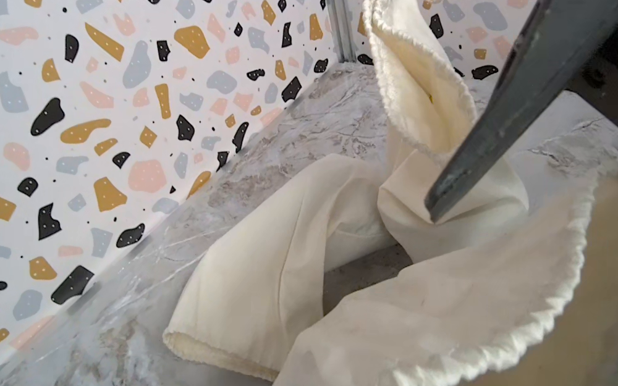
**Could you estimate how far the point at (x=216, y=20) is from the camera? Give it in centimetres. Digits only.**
64.5

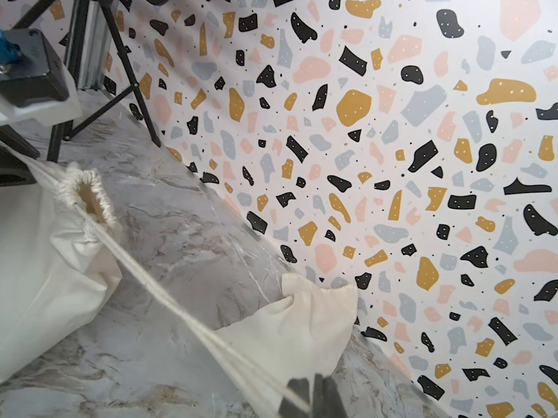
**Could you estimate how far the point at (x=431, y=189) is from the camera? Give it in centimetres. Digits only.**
52.4

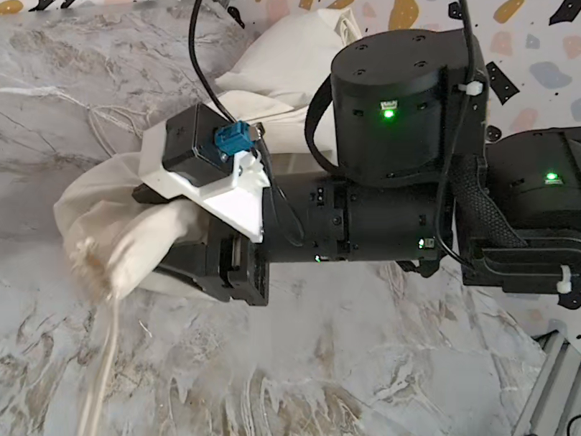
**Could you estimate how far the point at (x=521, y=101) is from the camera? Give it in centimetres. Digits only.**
76.0

